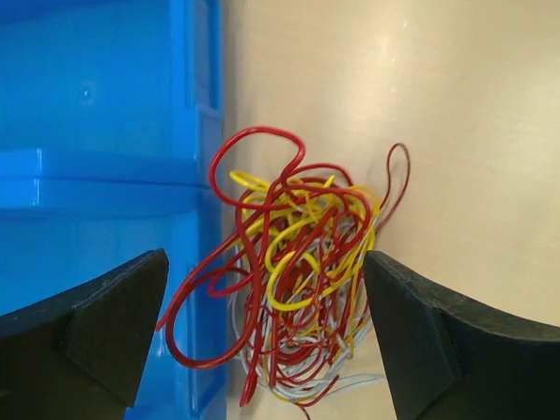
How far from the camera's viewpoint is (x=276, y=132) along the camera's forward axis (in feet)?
0.733

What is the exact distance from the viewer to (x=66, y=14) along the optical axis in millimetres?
271

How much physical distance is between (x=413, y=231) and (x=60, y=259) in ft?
0.799

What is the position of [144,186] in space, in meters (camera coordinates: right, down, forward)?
(-0.061, -0.011, 0.166)

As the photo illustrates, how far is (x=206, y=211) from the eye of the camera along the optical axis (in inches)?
7.52

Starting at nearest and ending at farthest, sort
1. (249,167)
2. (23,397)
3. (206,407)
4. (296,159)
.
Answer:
(23,397)
(206,407)
(296,159)
(249,167)

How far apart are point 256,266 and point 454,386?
0.372ft

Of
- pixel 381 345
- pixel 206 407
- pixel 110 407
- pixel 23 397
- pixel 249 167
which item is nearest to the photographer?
pixel 23 397

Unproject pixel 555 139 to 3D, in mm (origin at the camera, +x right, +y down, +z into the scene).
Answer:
(142, -36, 188)

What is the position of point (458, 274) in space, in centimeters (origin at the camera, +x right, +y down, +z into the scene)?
(9.8, 3.5, 19.9)

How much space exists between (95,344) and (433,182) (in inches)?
7.06

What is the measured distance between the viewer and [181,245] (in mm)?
182

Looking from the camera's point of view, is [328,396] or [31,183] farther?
[328,396]

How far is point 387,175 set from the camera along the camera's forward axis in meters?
0.209

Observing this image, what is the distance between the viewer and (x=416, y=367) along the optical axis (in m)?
0.095

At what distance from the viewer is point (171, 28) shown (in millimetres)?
189

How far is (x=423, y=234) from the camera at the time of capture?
0.204 metres

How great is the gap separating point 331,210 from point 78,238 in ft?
0.612

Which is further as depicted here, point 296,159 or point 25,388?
point 296,159

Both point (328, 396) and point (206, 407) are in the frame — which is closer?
point (206, 407)

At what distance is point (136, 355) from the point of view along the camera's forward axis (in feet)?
0.389

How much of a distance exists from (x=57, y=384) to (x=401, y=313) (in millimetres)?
88

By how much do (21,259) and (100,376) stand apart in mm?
234
